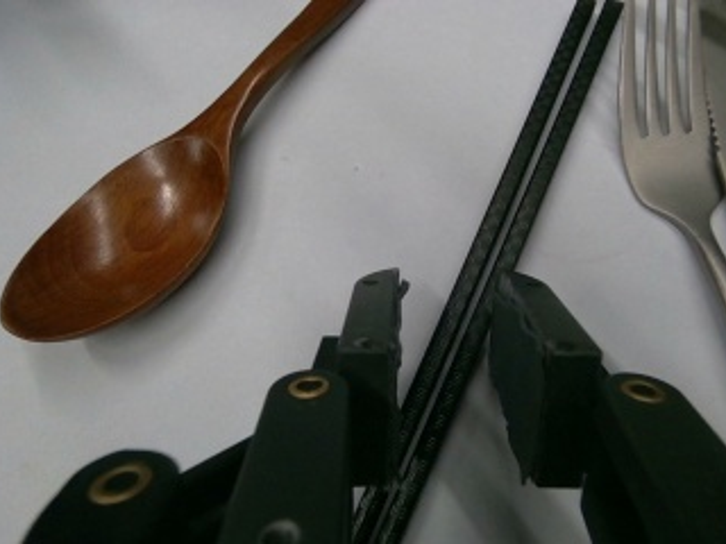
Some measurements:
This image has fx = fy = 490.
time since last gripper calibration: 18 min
### From where this photo was taken, how far away is the brown wooden spoon at (130, 239) (cm)? Digits only.
13.7

### Please determine whether point (693, 375) is closer to the camera than point (561, 202). (Y/N)
Y.

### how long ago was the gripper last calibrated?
It was last calibrated 18 minutes ago.

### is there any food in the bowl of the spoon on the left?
No, the spoon is empty.

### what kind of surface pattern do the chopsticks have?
They have a fine woven or checkered-looking texture.

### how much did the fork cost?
Can't tell from a photo.

